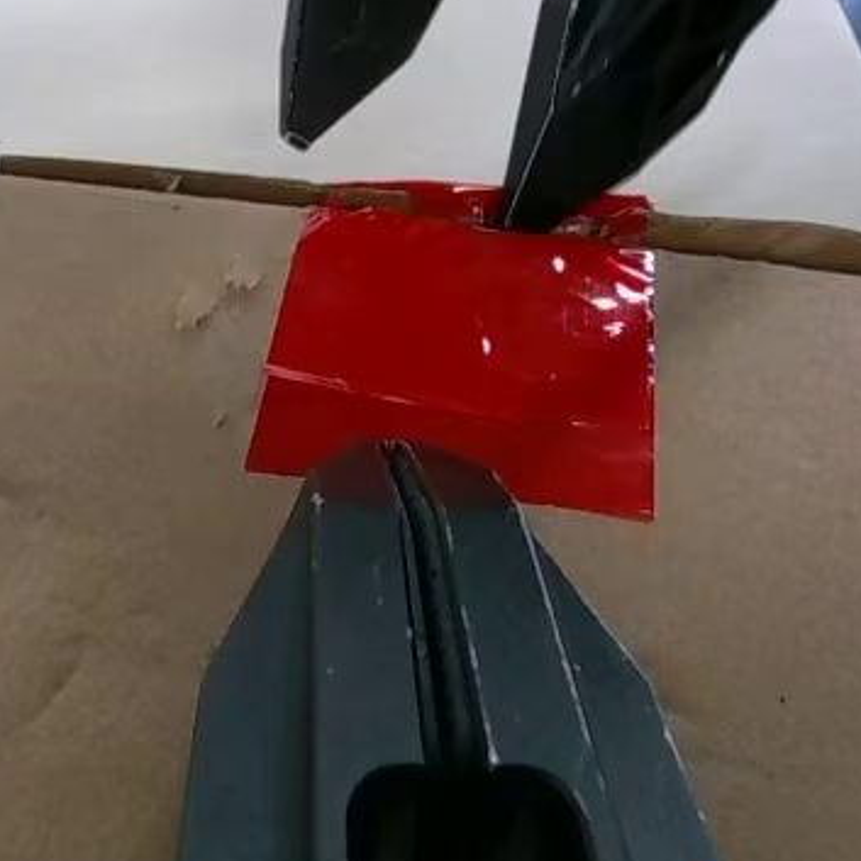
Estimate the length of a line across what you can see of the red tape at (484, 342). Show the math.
Physical span ~ 4.5 cm
Opposite edges: (279, 318), (649, 363)
Span in the image = sqrt((649 - 279)**2 + (363 - 318)**2) = 373 px
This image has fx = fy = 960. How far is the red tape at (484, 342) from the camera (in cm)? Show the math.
Depth = focal length * physical span / span in the image = 960 * 4.5 / 373 = 11.6 cm
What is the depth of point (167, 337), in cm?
11.9
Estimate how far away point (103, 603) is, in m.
0.099
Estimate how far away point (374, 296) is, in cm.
12.1
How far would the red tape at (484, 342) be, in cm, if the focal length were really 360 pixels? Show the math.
Depth = focal length * physical span / span in the image = 360 * 4.5 / 373 = 4.3 cm
